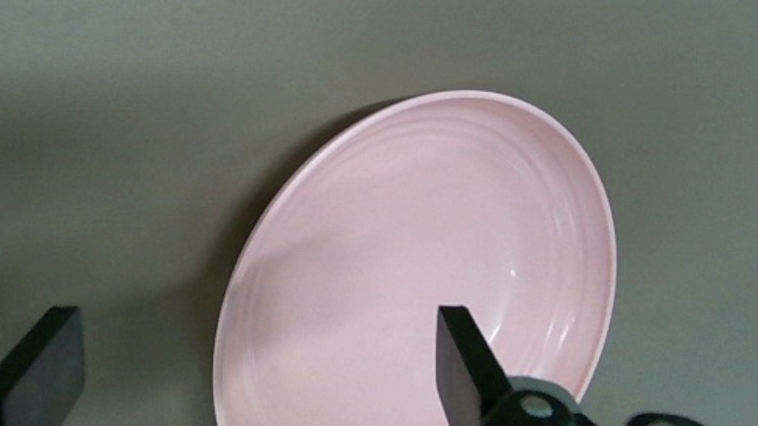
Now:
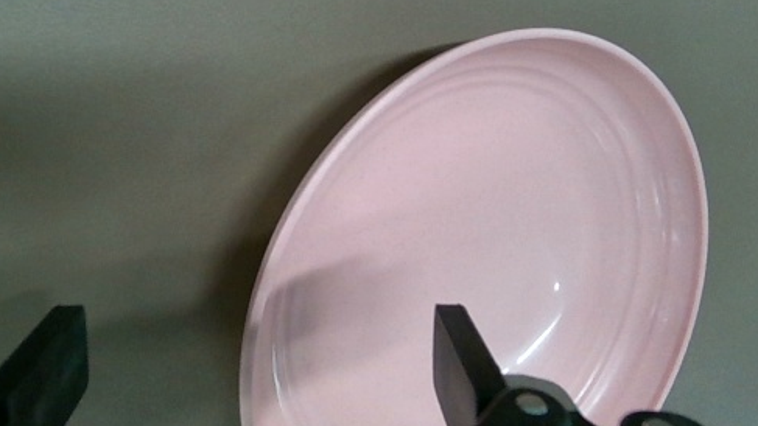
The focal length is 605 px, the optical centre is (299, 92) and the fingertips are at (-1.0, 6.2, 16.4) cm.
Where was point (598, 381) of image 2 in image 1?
[536, 367]
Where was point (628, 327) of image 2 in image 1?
[559, 321]
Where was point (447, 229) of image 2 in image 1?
[397, 235]
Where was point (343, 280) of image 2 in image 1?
[307, 272]
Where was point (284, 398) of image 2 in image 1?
[252, 363]
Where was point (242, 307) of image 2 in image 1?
[221, 290]
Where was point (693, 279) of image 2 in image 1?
[608, 282]
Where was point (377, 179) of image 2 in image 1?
[335, 194]
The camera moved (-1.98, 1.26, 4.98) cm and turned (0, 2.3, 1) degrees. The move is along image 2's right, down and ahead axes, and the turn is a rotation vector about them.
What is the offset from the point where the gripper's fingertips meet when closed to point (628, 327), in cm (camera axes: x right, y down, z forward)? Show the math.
In image 1: (559, 321)
Lens distortion: small
Without the rotation = (559, 321) rotated by (0, -2.3, -1) degrees = (535, 313)
Shift in x = 535 - 628 = -93 px
Pixels from centre = 535 - 299 = 236 px
Depth = (focal length · move right - pixels from centre · move ahead) / shift = (605 · (-1.98) - 236 · 4.98) / (-93) = (-1197.9 - 1175.28) / (-93) = -2373.18 / (-93) = 25.5 cm
Right of the camera ≈ 14.0 cm
Down from the camera ≈ 10.1 cm
From the fingertips = (right, down, depth) - fingertips = (14.0, 10.1, 25.5) - (-1.0, 6.2, 16.4) = (15.0, 3.9, 9.1) cm
Would the fingertips close on that exact spot? no
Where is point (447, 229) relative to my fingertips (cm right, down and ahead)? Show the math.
In image 1: (397, 235)
Lens distortion: small
Without the rotation = (397, 235) rotated by (0, -2.3, -1) degrees = (375, 233)
Shift in x = 375 - 447 = -72 px
Pixels from centre = 375 - 299 = 76 px
Depth = (focal length · move right - pixels from centre · move ahead) / shift = (605 · (-1.98) - 76 · 4.98) / (-72) = (-1197.9 - 378.48) / (-72) = -1576.38 / (-72) = 21.9 cm
Right of the camera = (x - centre x) · depth / focal length = (447 - 299) · 21.9 / 605 = 5.4 cm
Down from the camera = (y - centre y) · depth / focal length = (229 - 92) · 21.9 / 605 = 5.0 cm
From the fingertips = (right, down, depth) - fingertips = (5.4, 5.0, 21.9) - (-1.0, 6.2, 16.4) = (6.4, -1.2, 5.5) cm
Would the fingertips close on that exact spot? no
